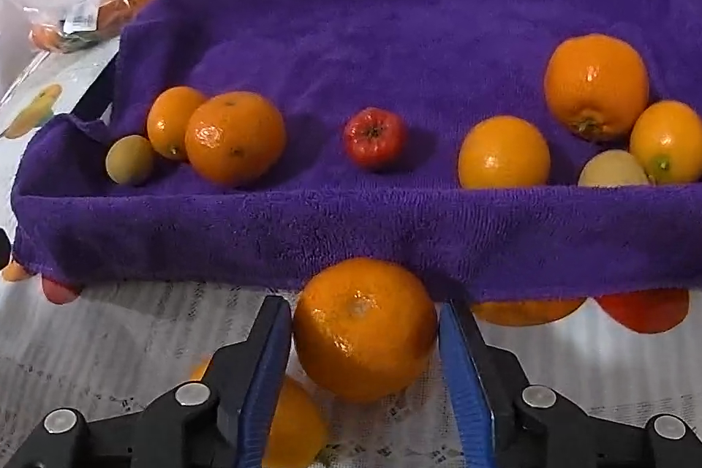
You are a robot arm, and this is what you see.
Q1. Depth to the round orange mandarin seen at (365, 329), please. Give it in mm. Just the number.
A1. 109

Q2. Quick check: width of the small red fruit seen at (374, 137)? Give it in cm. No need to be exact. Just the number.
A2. 2

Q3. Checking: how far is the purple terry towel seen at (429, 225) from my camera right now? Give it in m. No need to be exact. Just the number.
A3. 0.13

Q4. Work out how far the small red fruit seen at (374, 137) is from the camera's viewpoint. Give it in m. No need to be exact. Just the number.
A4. 0.17

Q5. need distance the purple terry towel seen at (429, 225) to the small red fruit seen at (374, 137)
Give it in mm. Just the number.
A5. 53

